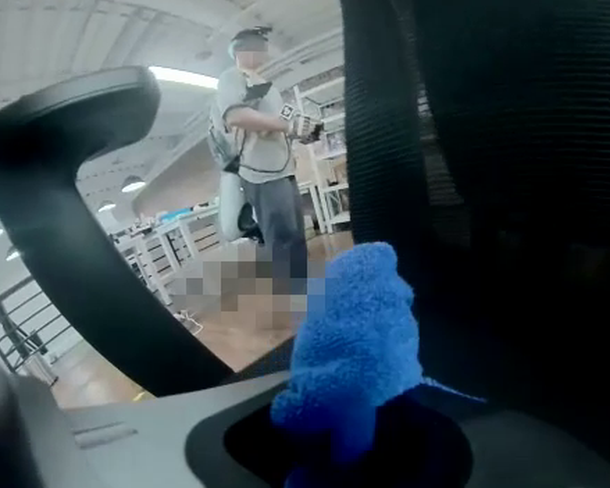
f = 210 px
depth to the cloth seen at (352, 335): 6.9 cm
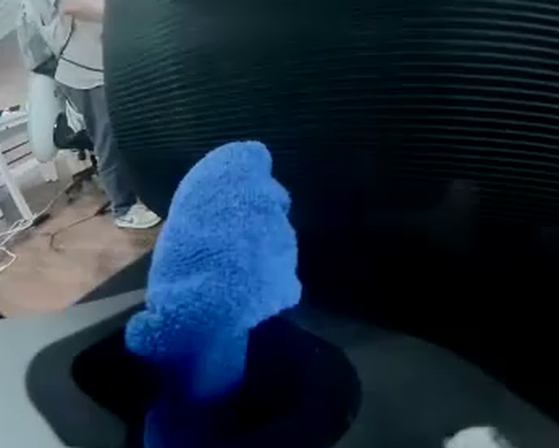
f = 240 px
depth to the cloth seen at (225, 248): 7.6 cm
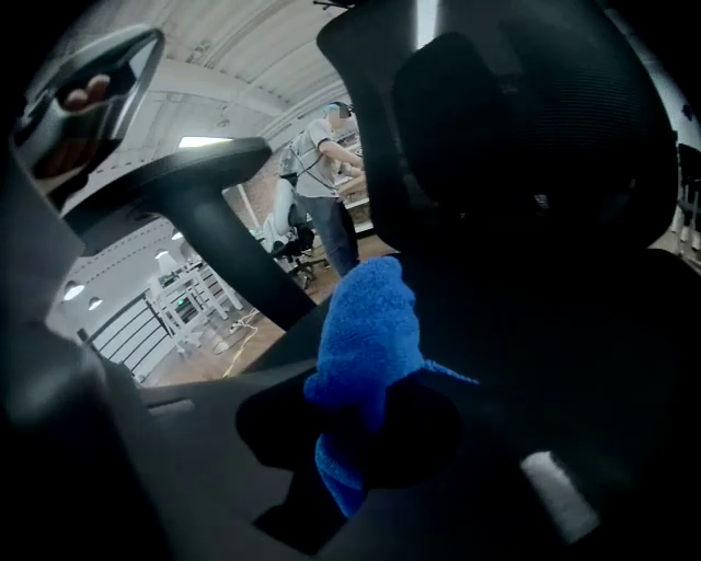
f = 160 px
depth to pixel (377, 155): 19.0 cm
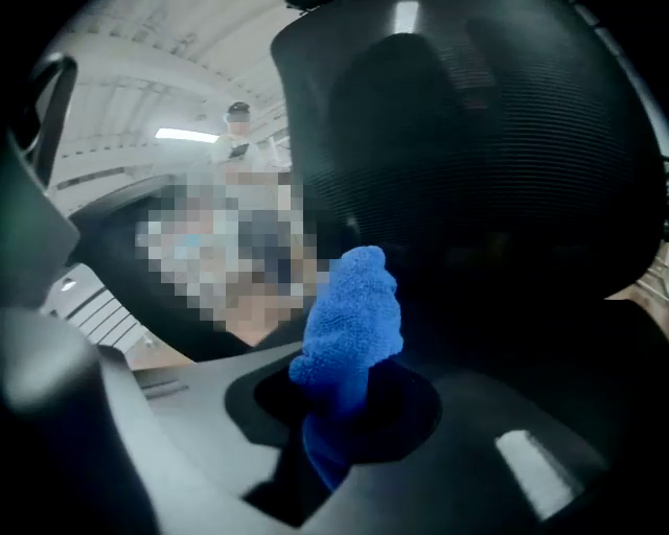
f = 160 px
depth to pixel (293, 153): 16.1 cm
